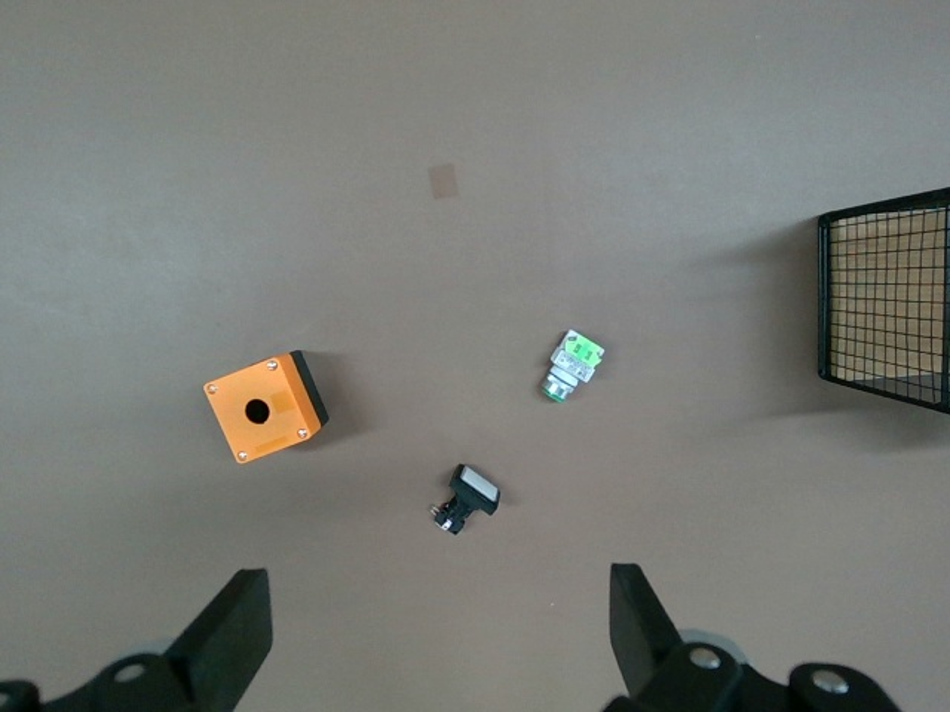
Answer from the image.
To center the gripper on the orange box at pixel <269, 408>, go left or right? Looks like left.
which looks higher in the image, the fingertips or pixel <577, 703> In the image, the fingertips appear higher than pixel <577, 703>.
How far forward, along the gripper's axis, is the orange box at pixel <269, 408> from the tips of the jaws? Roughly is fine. The orange box at pixel <269, 408>: 34 cm.
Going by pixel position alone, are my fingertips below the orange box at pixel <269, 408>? Yes.
